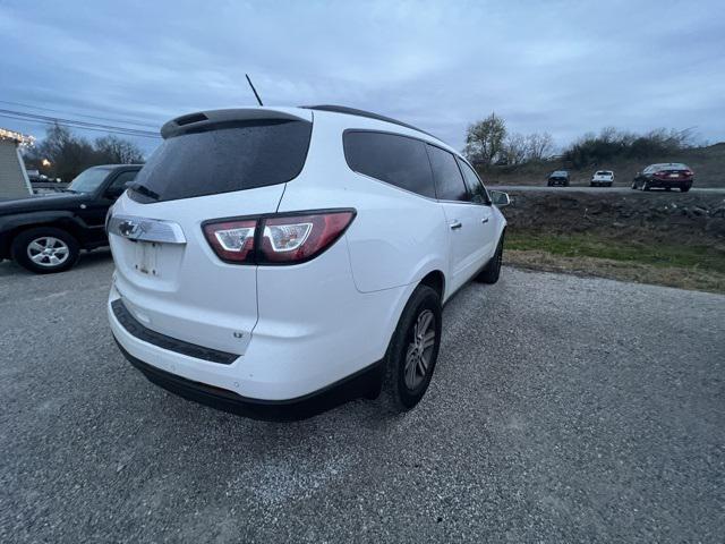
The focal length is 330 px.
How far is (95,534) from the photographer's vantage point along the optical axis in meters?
1.42

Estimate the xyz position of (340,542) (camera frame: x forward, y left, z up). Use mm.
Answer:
(1415, 95, -1163)

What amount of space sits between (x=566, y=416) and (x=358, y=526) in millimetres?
1557

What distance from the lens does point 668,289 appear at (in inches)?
190

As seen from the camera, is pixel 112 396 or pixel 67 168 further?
pixel 67 168

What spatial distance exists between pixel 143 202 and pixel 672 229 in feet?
46.7

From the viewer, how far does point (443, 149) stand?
9.82 ft

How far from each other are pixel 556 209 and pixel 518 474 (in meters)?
13.7

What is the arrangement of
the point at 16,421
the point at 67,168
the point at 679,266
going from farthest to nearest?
the point at 67,168
the point at 679,266
the point at 16,421

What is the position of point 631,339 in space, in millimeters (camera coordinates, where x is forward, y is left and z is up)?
(3266, -2672, -669)

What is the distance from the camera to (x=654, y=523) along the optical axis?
4.90ft

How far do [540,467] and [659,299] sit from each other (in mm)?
4002

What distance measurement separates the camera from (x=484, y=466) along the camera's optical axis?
70.3 inches

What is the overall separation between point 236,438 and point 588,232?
12.8m

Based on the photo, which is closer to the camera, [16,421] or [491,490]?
[491,490]

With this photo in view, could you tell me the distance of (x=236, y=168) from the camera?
5.04ft

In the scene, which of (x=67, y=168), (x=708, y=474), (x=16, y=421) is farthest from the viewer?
(x=67, y=168)

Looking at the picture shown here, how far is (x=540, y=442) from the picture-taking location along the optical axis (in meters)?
1.96

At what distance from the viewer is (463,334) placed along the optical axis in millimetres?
3318

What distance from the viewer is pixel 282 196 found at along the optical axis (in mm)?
1375

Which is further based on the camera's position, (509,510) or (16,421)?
(16,421)

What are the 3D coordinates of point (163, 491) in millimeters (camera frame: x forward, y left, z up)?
(1630, 985, -1086)

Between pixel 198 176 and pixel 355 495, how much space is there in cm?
175
